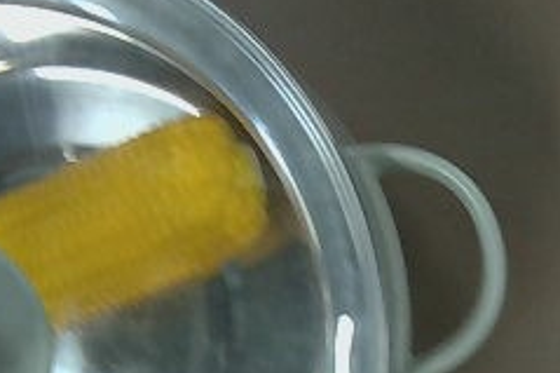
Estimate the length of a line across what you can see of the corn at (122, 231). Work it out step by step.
Real size ≈ 4.9 cm
Opposite edges: (90, 157), (150, 297)
Size in pixels = √((150 − 90)² + (297 − 157)²) = 152 px
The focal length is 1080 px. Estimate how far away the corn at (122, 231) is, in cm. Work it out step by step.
Depth = focal length × real size / size in pixels = 1080 × 4.9 / 152 = 34.8 cm
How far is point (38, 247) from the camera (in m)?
0.345
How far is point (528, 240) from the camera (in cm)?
42.9
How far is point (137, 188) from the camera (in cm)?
34.0
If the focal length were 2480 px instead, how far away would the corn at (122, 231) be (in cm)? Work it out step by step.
Depth = focal length × real size / size in pixels = 2480 × 4.9 / 152 = 79.9 cm
